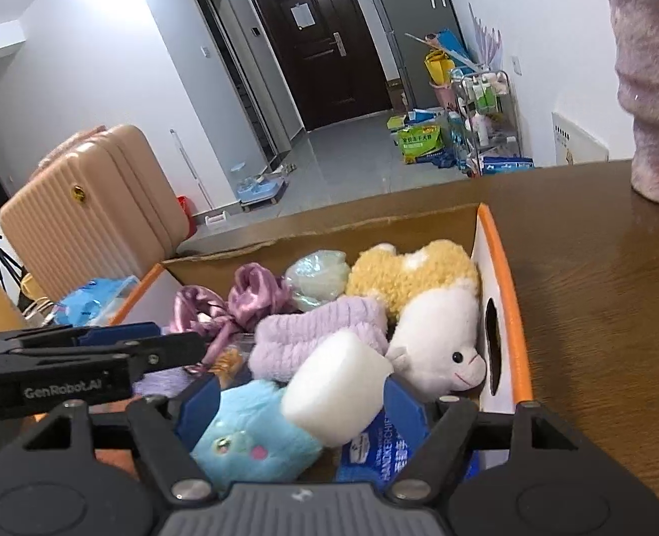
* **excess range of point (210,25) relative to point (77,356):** 106.8 inches.
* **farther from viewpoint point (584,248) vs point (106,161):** Point (106,161).
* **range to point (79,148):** 15.4 inches.
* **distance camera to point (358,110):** 168.4 inches.
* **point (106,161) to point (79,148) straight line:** 1.7 inches.
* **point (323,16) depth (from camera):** 143.5 inches.
